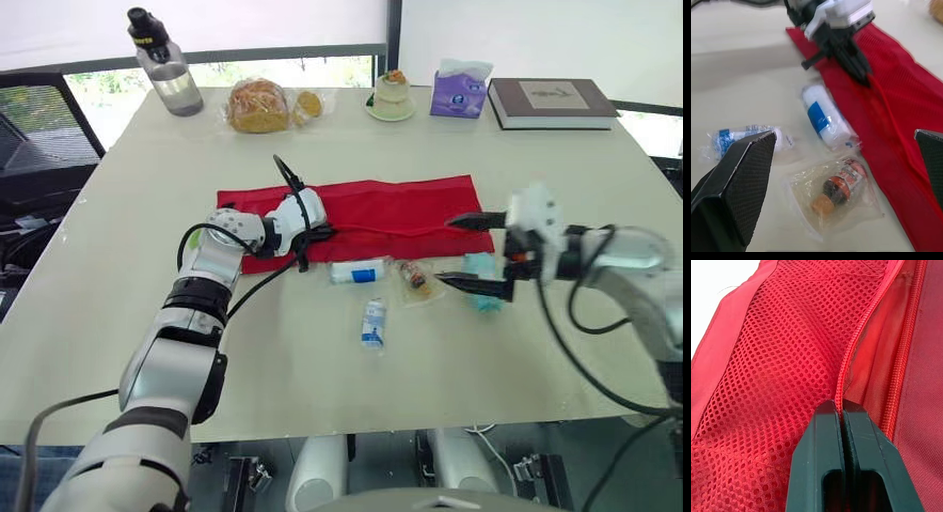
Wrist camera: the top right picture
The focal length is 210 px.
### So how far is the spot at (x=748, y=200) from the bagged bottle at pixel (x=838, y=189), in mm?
About 141 mm, straight-line.

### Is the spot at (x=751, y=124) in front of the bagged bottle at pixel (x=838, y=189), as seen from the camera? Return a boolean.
False

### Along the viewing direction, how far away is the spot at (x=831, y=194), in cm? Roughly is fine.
The spot at (x=831, y=194) sits about 20 cm away.

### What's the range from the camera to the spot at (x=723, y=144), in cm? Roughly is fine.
Around 21 cm.

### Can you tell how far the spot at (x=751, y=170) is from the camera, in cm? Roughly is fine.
I'd estimate 7 cm.

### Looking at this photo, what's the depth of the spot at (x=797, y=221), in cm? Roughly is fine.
Maybe 19 cm.

